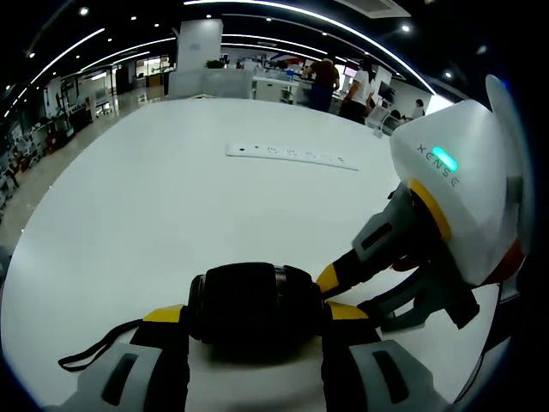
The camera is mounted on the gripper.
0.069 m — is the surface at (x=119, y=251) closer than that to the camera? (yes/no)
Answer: no
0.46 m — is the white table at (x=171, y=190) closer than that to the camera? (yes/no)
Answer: yes
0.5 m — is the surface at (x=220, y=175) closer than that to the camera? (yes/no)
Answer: yes
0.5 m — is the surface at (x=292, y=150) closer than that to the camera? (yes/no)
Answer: yes
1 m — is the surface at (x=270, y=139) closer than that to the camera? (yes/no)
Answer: yes
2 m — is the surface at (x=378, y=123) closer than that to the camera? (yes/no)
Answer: no
